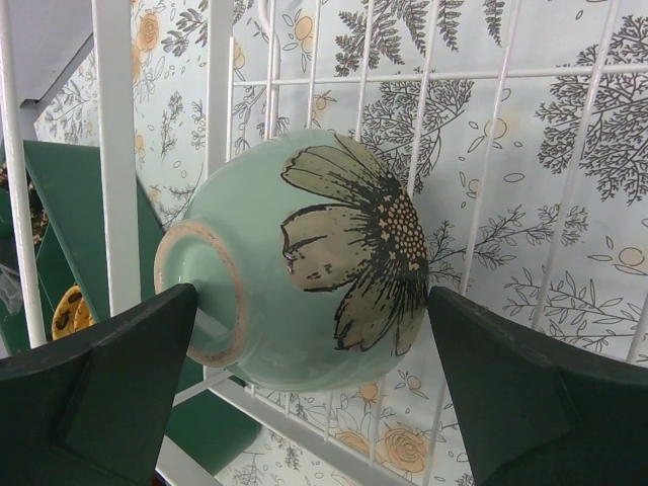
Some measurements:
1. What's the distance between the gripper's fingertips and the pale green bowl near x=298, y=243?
33 mm
